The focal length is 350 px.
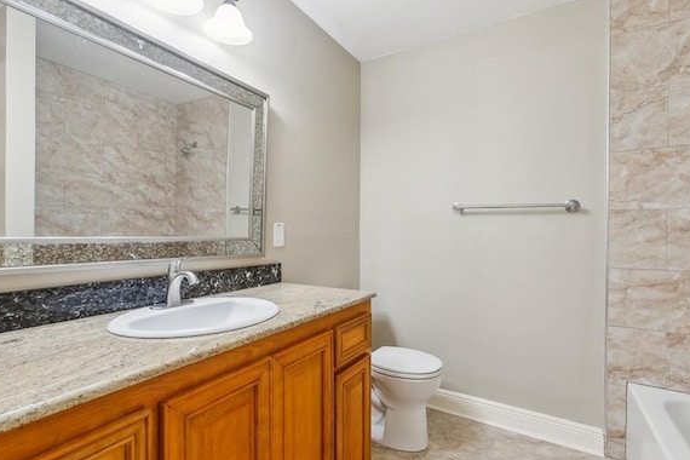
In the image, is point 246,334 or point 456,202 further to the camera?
point 456,202

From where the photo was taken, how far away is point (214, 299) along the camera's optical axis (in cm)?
128

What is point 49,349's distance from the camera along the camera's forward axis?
0.74 m

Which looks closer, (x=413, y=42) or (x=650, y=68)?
(x=650, y=68)

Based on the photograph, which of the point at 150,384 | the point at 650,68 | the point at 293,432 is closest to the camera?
the point at 150,384

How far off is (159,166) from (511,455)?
211 cm

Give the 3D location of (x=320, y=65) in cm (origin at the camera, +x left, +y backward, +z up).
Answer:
(15, -213, 99)

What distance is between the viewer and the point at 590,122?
6.12 feet

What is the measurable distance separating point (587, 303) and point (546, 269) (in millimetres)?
248

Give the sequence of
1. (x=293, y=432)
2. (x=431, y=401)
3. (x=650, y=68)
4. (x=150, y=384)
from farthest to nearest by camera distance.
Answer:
(x=431, y=401)
(x=650, y=68)
(x=293, y=432)
(x=150, y=384)

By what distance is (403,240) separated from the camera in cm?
238

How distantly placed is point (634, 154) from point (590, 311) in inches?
31.9

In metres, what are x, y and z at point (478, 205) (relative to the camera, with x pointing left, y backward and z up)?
(-0.79, -2.12, 0.15)

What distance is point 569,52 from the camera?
6.31 feet

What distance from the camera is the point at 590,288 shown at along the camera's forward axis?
186cm

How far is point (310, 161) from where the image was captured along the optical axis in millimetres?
2035

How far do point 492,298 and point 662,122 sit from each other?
1.17 m

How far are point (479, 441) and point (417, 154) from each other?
5.63 feet

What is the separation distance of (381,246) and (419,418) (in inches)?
42.8

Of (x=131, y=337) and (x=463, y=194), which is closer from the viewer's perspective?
(x=131, y=337)

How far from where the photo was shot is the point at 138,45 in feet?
3.90

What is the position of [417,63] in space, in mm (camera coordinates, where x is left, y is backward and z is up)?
(-472, -2349, 1098)

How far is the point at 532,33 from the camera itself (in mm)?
2014
